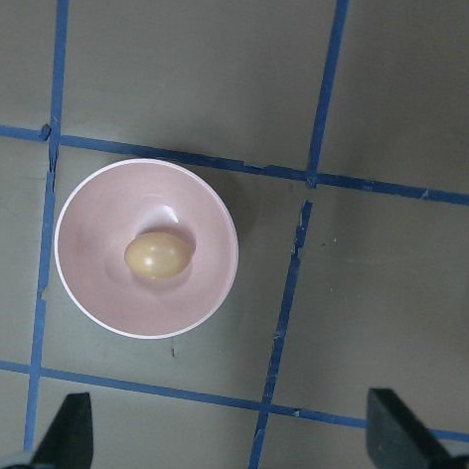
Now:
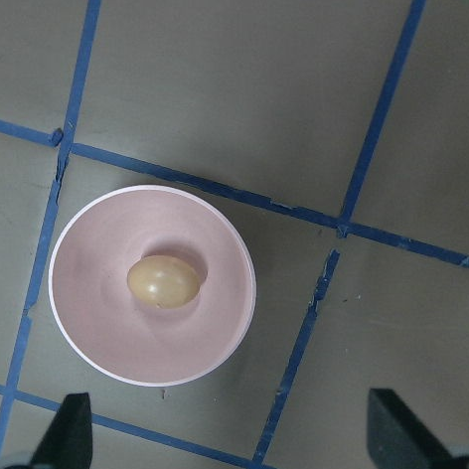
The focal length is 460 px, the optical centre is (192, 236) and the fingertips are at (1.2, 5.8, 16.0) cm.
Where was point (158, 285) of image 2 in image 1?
[154, 258]
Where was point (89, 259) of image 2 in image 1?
[89, 239]
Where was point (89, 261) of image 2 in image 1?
[90, 241]
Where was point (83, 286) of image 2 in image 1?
[88, 264]
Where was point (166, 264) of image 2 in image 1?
[158, 240]
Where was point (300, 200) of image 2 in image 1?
[270, 159]
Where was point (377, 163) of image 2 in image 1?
[332, 117]
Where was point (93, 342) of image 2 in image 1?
[105, 310]
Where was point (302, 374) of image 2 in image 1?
[294, 316]
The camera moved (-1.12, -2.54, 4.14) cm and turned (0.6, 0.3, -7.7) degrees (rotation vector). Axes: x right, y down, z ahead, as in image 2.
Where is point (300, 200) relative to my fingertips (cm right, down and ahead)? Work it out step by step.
Same point in image 1: (270, 159)
Lens distortion: small
Without the rotation = (270, 159) rotated by (-0.6, -0.3, 7.7) degrees = (277, 175)
Disparity in y = 175 − 200 = -25 px
Pixels from centre = 175 − 236 = -61 px
Depth = (focal length × move down − pixels from centre × move ahead) / disparity = (460 × (-2.54) − (-61) × 4.14) / (-25) = (-1168.4 − (-252.54)) / (-25) = -915.86 / (-25) = 36.6 cm
Right of the camera = (x − centre x) × depth / focal length = (300 − 192) × 36.6 / 460 = 8.6 cm
Down from the camera = (y − centre y) × depth / focal length = (200 − 236) × 36.6 / 460 = -2.9 cm
From the fingertips = (right, down, depth) − fingertips = (8.6, -2.9, 36.6) − (1.2, 5.8, 16.0) = (7.4, -8.7, 20.6) cm
Would closing now pinch that exact spot? no
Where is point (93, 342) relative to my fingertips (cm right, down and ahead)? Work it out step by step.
Same point in image 1: (105, 310)
Lens distortion: small
Without the rotation = (105, 310) rotated by (-0.6, -0.3, 7.7) degrees = (93, 302)
Disparity in y = 302 − 342 = -40 px
Pixels from centre = 302 − 236 = 66 px
Depth = (focal length × move down − pixels from centre × move ahead) / disparity = (460 × (-2.54) − 66 × 4.14) / (-40) = (-1168.4 − 273.24) / (-40) = -1441.64 / (-40) = 36.0 cm
Right of the camera = (x − centre x) × depth / focal length = (93 − 192) × 36.0 / 460 = -7.7 cm
Down from the camera = (y − centre y) × depth / focal length = (342 − 236) × 36.0 / 460 = 8.3 cm
From the fingertips = (right, down, depth) − fingertips = (-7.7, 8.3, 36.0) − (1.2, 5.8, 16.0) = (-8.9, 2.5, 20.0) cm
Would closing now pinch that exact spot? no
